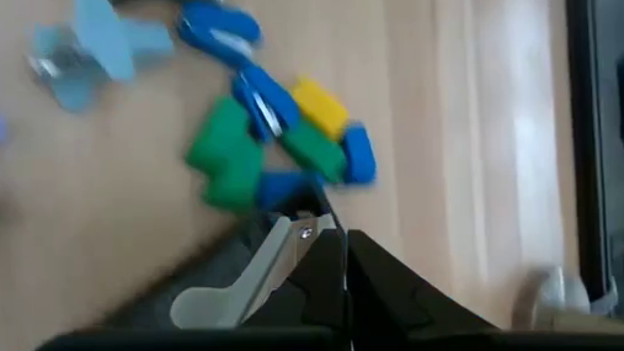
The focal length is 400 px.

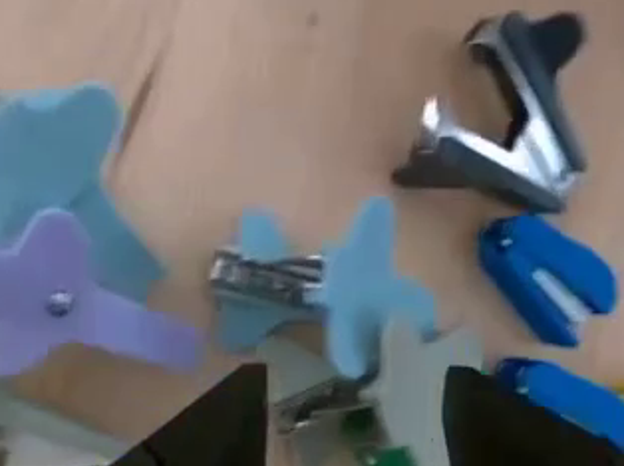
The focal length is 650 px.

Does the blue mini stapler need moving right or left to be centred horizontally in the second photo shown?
left

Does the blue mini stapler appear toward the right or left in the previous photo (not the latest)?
left

